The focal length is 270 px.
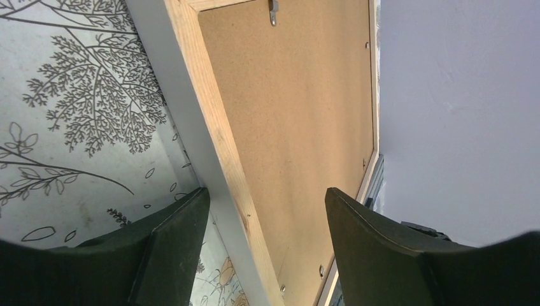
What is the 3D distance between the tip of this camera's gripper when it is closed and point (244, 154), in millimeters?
37

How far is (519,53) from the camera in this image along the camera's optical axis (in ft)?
1.821

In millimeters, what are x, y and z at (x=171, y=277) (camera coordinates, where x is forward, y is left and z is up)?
(92, 34, -41)

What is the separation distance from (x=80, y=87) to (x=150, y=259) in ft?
0.215

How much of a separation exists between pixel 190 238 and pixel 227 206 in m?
0.035

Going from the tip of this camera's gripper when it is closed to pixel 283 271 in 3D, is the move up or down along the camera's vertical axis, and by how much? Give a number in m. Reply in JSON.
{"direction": "down", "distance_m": 0.081}

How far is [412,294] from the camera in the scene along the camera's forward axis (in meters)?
0.062

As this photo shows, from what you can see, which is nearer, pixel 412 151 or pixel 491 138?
pixel 491 138

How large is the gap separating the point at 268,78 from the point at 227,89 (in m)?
0.045

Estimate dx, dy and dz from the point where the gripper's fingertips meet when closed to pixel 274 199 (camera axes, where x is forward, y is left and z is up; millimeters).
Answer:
(67, -5, -16)

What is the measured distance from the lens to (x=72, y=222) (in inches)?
3.77

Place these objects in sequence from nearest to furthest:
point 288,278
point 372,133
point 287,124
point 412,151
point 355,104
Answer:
point 287,124
point 288,278
point 355,104
point 372,133
point 412,151

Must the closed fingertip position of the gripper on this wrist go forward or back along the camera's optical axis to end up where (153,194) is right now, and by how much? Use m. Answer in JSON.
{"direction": "back", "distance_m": 0.025}

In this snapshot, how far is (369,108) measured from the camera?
0.494 metres

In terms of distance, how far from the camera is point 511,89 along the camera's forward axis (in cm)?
58.3

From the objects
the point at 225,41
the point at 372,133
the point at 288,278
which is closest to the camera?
the point at 225,41

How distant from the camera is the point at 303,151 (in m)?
0.254

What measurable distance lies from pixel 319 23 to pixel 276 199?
176mm

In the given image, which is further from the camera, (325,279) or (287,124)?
(325,279)

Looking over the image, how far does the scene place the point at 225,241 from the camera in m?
0.169

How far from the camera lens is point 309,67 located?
0.822 feet

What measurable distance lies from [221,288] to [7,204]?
126mm

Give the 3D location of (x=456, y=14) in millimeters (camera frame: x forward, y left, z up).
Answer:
(577, -395, 302)

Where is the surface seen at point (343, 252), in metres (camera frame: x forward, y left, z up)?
(0.113, -0.030, -0.040)

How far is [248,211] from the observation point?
0.151 meters

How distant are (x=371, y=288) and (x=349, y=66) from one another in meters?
0.329
